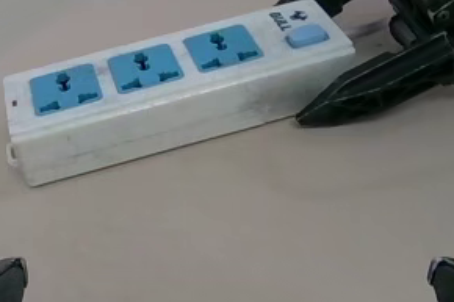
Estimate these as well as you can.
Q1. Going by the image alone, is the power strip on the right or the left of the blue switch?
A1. left

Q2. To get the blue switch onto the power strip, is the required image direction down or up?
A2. down

